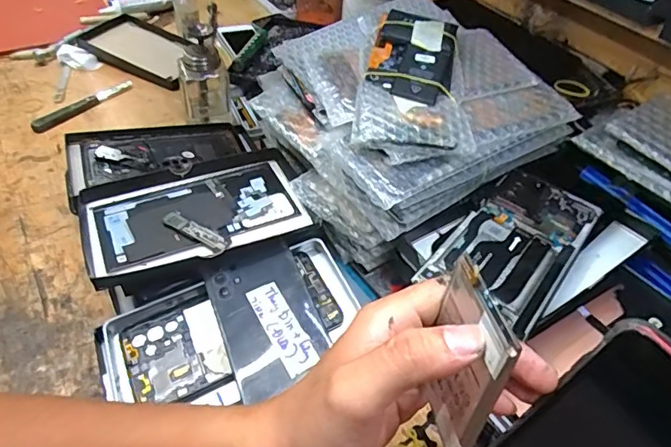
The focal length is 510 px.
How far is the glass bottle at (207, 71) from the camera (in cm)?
57.9
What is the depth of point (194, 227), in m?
0.419
